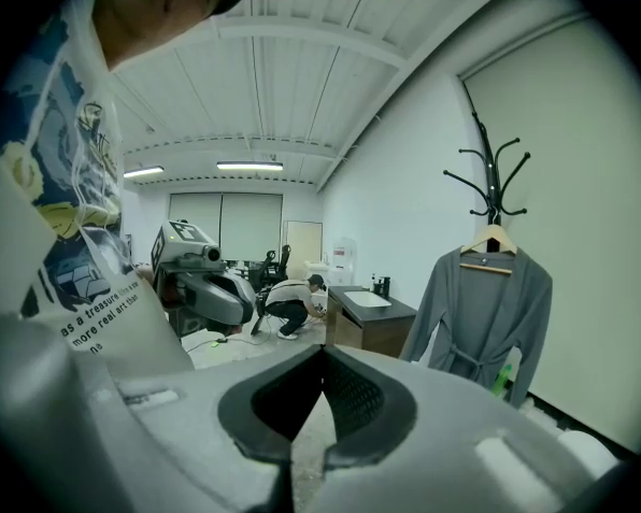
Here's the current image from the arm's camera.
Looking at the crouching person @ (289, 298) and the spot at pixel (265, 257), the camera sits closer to the crouching person @ (289, 298).
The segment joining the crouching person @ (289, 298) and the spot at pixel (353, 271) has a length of 3.1 ft.
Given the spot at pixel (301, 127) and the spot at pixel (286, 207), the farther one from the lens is the spot at pixel (286, 207).
